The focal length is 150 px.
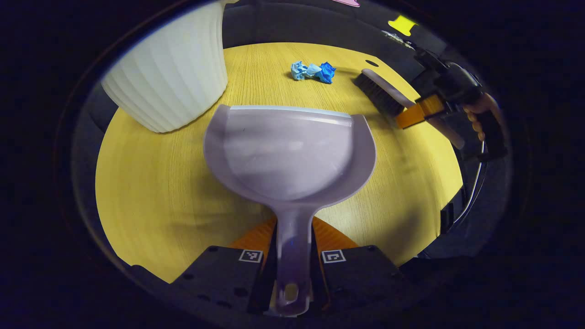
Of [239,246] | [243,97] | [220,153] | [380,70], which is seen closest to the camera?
[239,246]

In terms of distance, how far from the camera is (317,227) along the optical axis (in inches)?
4.69

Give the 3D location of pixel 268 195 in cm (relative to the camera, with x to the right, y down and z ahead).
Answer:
(-2.7, 3.8, 16.4)

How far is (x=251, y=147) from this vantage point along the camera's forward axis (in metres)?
0.179

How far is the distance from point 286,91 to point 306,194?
0.211 meters

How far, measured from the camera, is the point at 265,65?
0.268 metres

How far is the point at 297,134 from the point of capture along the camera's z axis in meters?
0.190

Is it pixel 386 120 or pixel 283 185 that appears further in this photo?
pixel 386 120

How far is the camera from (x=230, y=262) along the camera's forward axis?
64 mm

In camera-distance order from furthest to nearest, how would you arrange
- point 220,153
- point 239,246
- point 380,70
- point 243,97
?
point 380,70
point 243,97
point 220,153
point 239,246

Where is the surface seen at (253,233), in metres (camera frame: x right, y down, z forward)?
(-0.032, 0.064, 0.109)

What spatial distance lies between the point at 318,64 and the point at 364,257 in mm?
432

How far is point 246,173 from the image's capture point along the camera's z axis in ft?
0.554

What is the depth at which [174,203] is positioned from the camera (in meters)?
0.154

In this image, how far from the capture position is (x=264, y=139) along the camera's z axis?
183mm

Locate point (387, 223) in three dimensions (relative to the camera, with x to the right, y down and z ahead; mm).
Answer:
(151, 101, 177)

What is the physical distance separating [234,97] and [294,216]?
0.807 ft

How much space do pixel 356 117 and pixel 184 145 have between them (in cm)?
27.5

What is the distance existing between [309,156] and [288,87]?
0.169 m

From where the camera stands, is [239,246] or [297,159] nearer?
[239,246]

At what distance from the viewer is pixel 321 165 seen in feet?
0.602

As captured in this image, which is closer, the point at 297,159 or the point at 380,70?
the point at 297,159

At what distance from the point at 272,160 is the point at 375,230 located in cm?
18.9
